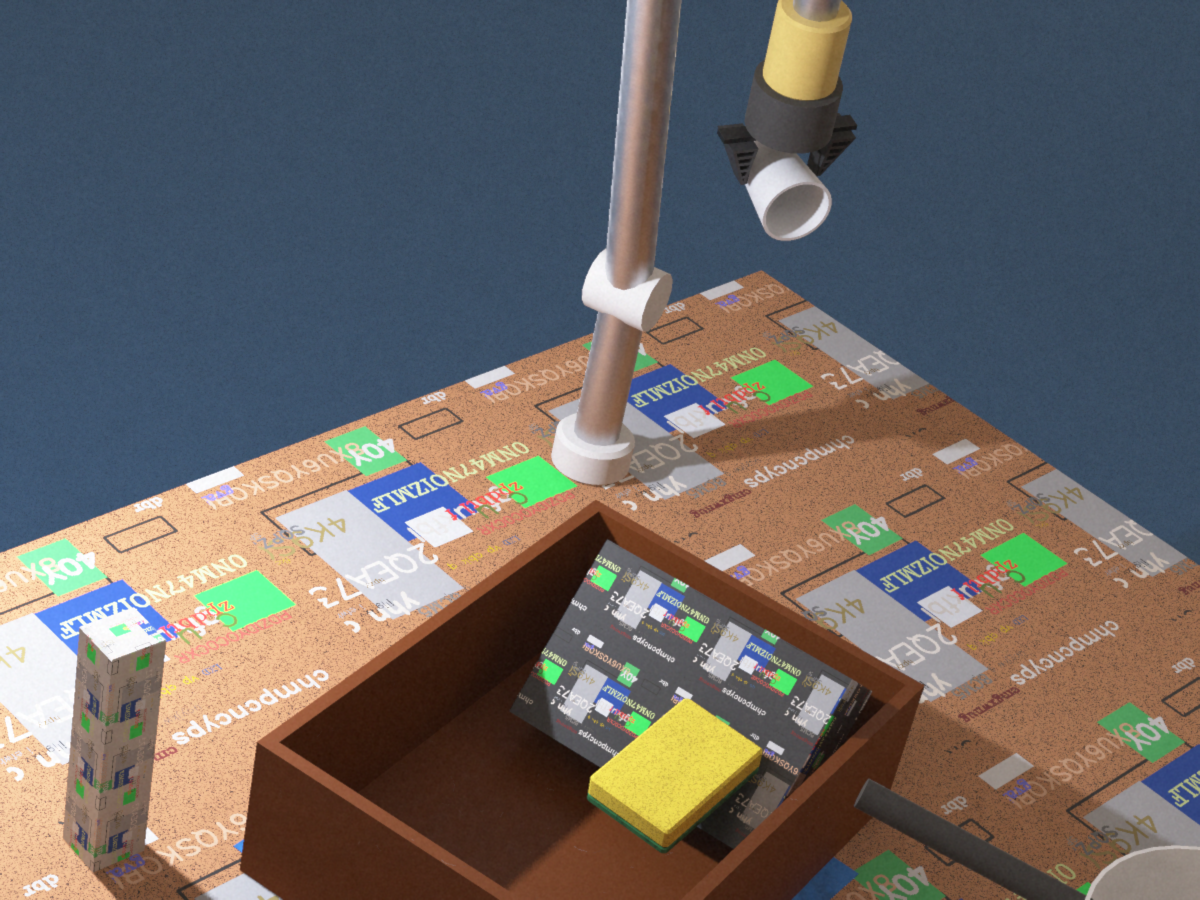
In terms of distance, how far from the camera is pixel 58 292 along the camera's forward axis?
144.54 inches

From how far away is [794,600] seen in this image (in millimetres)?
2159

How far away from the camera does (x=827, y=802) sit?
1.827 m

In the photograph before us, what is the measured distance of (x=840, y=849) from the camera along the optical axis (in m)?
1.919

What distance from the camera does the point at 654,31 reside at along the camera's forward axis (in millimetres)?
1941

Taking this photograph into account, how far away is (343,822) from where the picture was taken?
170.8cm

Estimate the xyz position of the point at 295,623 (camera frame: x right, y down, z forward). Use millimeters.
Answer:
(-238, 135, 2021)

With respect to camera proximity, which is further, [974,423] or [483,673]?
[974,423]

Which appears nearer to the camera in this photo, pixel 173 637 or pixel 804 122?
pixel 173 637

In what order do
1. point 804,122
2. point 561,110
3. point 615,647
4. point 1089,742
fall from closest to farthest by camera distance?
point 615,647
point 1089,742
point 804,122
point 561,110

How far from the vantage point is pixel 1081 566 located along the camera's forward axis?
227.2 centimetres

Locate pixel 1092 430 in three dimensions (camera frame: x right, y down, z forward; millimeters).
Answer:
(734, -29, 3860)

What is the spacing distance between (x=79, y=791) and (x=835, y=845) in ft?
1.803

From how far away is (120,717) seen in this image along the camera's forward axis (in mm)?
1697

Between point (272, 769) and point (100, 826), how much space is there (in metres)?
0.126

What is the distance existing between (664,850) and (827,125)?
0.807 metres

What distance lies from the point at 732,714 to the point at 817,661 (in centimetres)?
7.3

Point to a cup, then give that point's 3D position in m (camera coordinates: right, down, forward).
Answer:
[786, 194], at (0.174, -0.239, 2.419)
